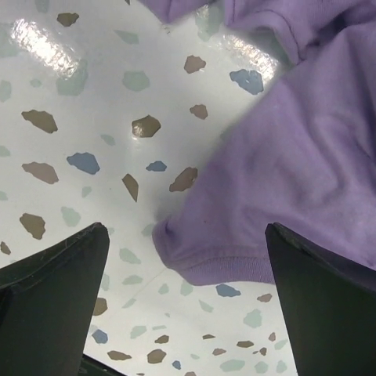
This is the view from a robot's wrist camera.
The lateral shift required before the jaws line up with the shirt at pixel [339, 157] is 79 mm to the right.
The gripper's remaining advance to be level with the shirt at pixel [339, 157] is 33 mm.
